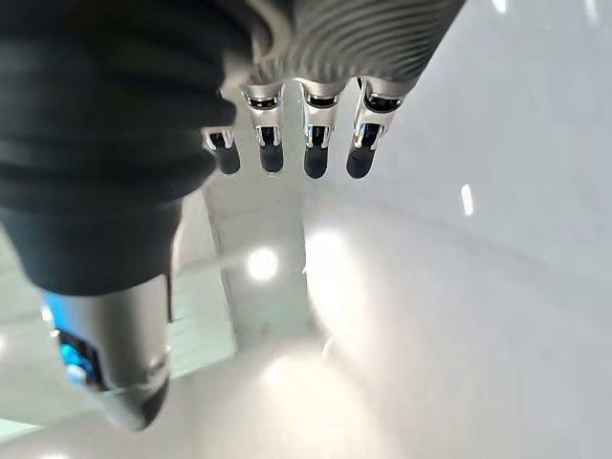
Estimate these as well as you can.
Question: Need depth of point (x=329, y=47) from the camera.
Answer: 77 millimeters

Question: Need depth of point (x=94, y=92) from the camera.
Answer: 47 millimeters

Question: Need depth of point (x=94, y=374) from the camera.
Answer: 71 millimeters

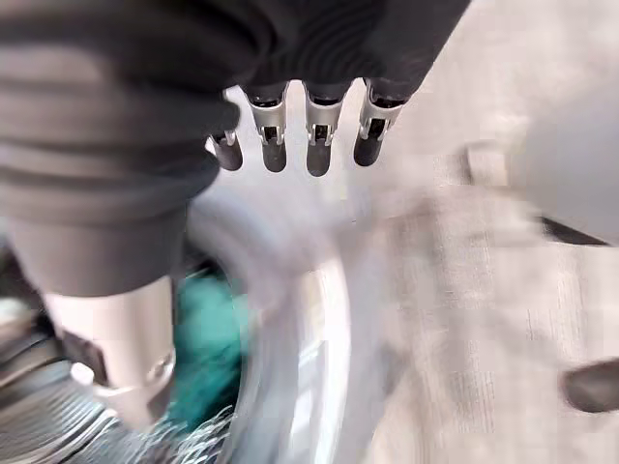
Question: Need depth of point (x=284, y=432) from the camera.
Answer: 333 millimeters

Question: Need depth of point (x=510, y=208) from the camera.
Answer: 447 millimeters

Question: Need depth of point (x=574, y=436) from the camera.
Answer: 449 millimeters

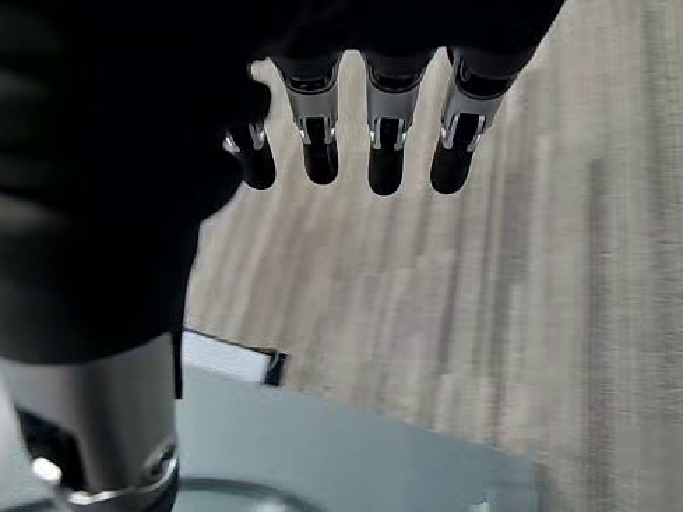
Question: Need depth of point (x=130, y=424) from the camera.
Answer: 74 millimeters

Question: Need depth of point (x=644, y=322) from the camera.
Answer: 466 millimeters

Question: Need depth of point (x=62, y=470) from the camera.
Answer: 73 millimeters

